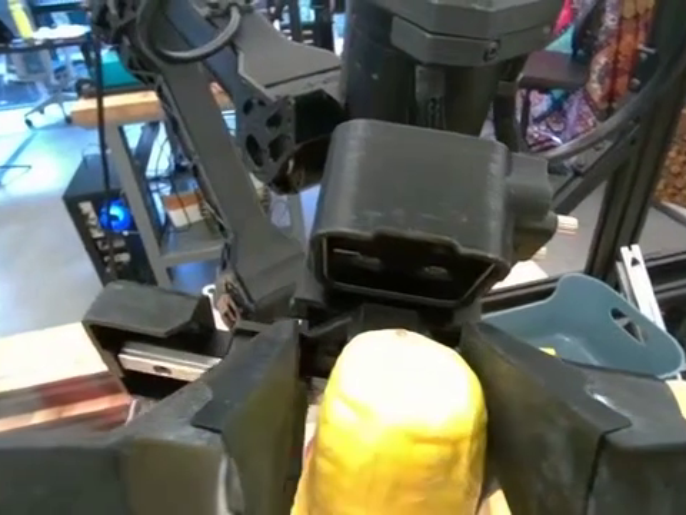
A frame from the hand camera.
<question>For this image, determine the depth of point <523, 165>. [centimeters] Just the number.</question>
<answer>12.4</answer>
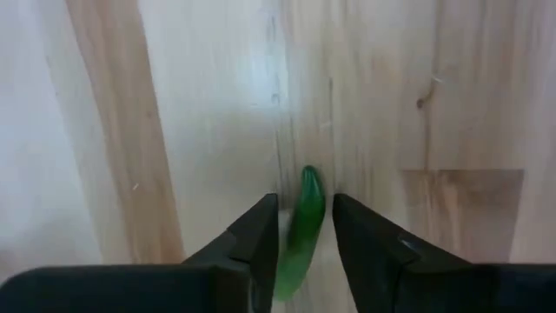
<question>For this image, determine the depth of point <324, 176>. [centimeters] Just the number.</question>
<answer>10.5</answer>
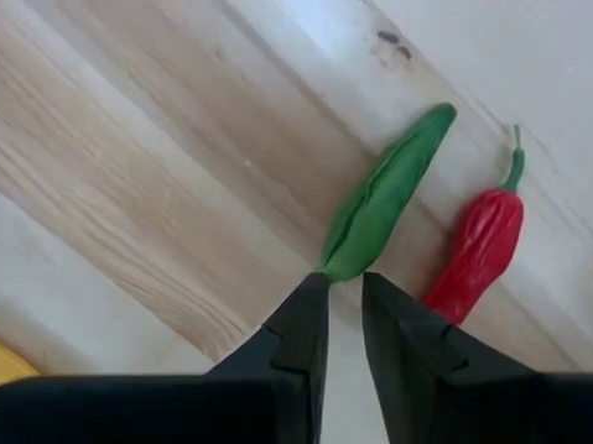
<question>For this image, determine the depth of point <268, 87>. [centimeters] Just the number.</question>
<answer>10.5</answer>
